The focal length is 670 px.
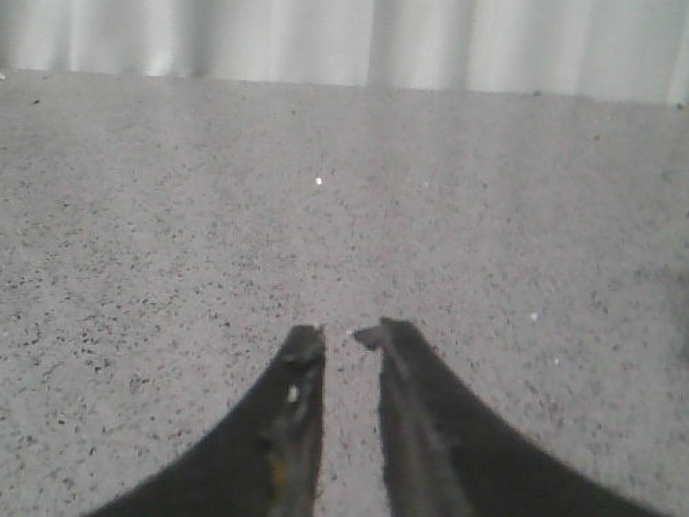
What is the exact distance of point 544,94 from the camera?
0.64 metres

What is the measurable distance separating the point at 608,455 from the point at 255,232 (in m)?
0.23

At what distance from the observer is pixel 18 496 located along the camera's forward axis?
0.800ft

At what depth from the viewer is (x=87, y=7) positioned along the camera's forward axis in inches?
24.49

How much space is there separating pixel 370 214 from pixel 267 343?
139 millimetres

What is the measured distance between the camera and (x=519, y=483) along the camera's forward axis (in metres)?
0.07

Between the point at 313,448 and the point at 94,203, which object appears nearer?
the point at 313,448

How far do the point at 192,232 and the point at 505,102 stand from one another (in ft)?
1.15

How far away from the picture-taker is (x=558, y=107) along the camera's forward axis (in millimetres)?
609

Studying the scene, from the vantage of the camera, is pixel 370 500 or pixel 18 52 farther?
pixel 18 52

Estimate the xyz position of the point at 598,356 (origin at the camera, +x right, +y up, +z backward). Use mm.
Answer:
(118, -45, -314)

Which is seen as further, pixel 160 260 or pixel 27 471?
pixel 160 260

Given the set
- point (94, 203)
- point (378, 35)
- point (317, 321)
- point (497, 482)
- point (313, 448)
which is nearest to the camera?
point (497, 482)

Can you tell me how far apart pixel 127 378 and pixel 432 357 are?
0.739 feet

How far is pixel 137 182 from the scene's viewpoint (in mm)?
457

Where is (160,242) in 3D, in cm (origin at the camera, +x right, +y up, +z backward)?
(-10.7, 0.9, -39.0)

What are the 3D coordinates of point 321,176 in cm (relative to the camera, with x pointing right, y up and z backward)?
(-1.6, 5.8, -47.2)

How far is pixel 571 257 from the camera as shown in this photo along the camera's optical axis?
38.8 cm

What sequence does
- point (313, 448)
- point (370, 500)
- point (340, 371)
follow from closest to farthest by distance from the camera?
point (313, 448) < point (370, 500) < point (340, 371)

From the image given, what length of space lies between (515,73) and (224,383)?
46.4 cm

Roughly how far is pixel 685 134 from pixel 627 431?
37.4cm

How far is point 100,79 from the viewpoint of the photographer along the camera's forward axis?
2.094ft

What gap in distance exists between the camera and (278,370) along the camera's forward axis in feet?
0.31
